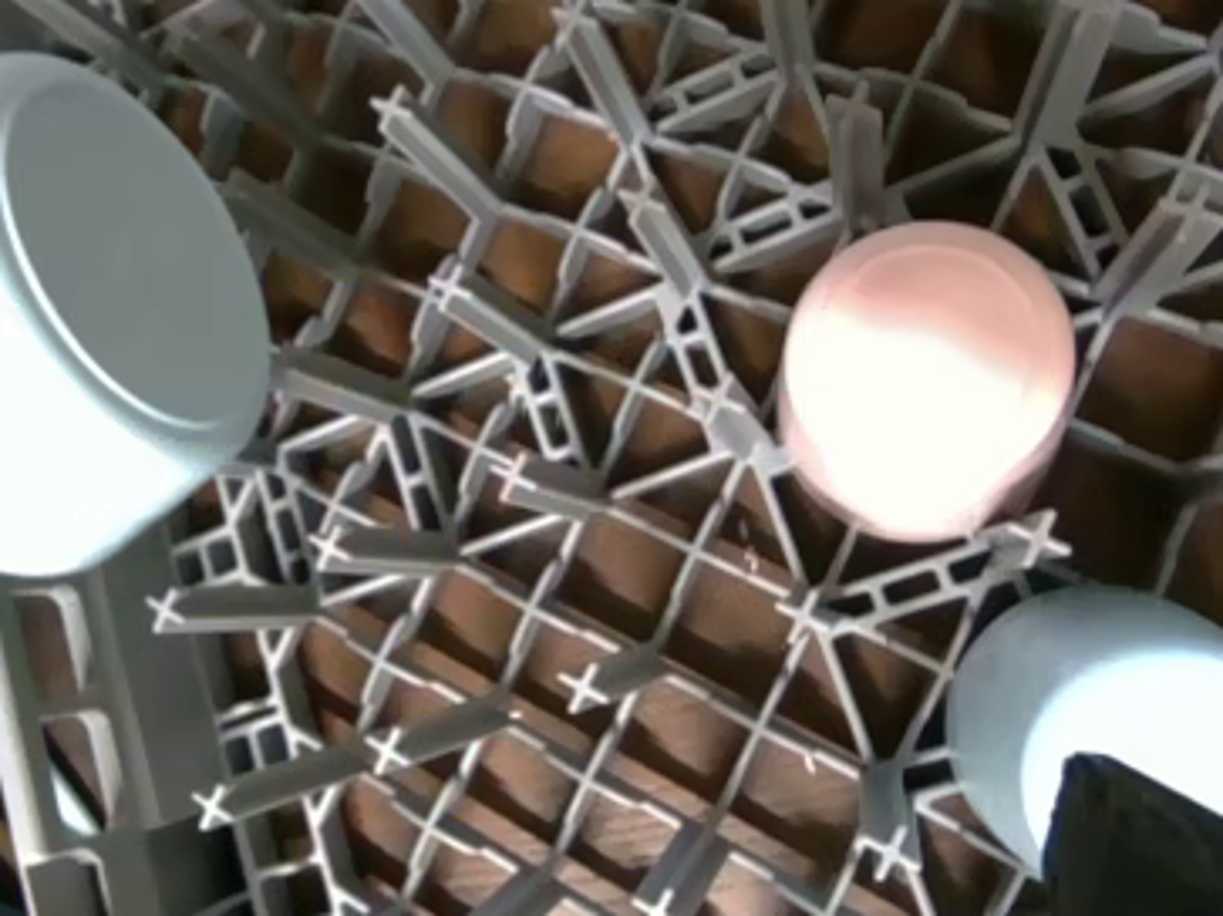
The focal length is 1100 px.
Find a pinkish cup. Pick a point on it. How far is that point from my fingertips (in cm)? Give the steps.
Where the fingertips would meet: pixel (496, 854), depth ≈ 9.5 cm
Pinkish cup: pixel (931, 345), depth ≈ 22.4 cm
Ahead = object depth - fingertip depth = 22.4 - 9.5 = 12.9 cm
Right of the fingertips ≈ 8.9 cm
Down from the fingertips ≈ -5.7 cm
Total distance = √(ahead² + right² + down²) = √(12.9² + 8.9² + (-5.7)²) = 16.7 cm
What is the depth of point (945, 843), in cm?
30.7
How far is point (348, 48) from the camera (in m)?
0.39
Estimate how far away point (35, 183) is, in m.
0.21
